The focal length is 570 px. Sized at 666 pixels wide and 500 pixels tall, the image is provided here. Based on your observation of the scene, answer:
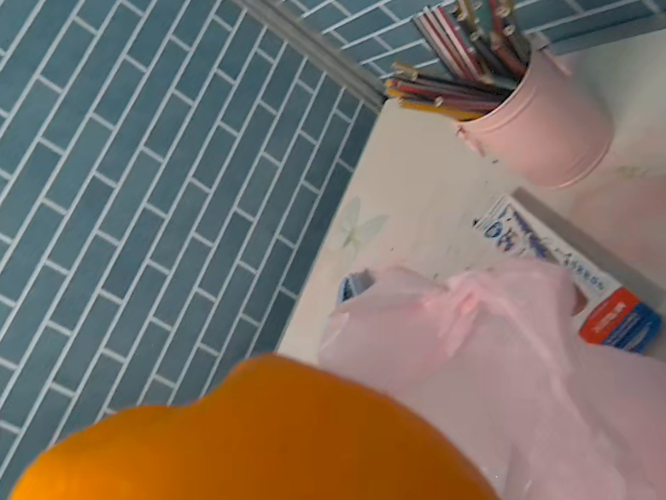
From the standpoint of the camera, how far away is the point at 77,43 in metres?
0.711

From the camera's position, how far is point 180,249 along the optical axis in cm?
81.3

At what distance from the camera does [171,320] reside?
815 millimetres

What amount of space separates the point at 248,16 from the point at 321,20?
113 mm

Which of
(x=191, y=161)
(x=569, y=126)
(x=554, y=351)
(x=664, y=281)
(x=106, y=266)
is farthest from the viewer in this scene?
(x=191, y=161)

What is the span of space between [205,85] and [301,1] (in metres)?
0.186

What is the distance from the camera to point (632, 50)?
584 mm

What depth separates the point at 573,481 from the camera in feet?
0.967

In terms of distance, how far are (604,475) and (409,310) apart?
0.328 ft

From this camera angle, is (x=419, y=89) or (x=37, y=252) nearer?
(x=419, y=89)

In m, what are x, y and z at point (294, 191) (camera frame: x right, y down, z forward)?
(-0.065, -0.088, 0.910)

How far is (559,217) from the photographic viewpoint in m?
0.567

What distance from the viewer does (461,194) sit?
26.69 inches

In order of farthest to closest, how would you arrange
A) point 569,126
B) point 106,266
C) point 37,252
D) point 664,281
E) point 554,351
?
point 106,266 → point 37,252 → point 569,126 → point 664,281 → point 554,351

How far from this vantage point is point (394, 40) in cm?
82.8

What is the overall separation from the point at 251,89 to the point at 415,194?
299 millimetres

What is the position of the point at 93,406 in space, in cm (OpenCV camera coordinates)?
(-32.4, 19.4, 76.3)

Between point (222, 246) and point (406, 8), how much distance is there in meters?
0.404

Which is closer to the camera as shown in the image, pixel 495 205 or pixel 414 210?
pixel 495 205

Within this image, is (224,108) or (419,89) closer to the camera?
(419,89)

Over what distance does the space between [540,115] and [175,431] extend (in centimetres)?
50.4

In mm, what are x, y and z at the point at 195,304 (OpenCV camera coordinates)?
(-203, 72, 833)

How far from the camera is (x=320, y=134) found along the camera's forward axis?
0.928m
